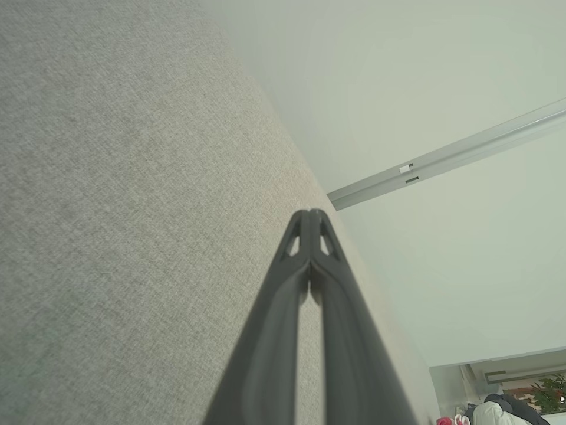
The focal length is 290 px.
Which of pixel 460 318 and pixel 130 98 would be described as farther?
pixel 460 318

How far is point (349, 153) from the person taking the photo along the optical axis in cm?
73.3

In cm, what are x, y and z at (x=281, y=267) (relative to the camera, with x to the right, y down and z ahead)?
(0.0, 1.4, 7.7)

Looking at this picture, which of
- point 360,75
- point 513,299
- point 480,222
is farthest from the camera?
point 513,299

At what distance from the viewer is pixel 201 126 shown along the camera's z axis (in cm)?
25.0

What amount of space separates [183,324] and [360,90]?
623 mm

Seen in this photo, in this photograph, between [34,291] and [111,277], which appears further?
[111,277]

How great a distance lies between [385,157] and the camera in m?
0.716

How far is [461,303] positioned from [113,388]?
111.6cm

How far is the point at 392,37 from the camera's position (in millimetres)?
558

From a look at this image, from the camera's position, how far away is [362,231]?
88.3 centimetres

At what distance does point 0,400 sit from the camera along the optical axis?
0.110m

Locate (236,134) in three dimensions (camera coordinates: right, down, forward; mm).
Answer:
(-46, -79, 290)

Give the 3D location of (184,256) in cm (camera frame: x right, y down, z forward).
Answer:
(-6.4, 2.8, 19.2)

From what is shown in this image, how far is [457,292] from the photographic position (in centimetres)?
94.3

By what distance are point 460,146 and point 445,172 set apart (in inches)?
2.89

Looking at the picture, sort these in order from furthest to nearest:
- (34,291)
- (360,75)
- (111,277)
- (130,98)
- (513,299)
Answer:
1. (513,299)
2. (360,75)
3. (130,98)
4. (111,277)
5. (34,291)

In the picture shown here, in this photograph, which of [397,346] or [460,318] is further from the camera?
[460,318]

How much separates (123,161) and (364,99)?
59.6 centimetres

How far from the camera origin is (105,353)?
0.465ft

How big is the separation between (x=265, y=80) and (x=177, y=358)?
64.4 cm

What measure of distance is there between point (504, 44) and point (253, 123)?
0.557 metres

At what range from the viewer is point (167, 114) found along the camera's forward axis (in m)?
0.221
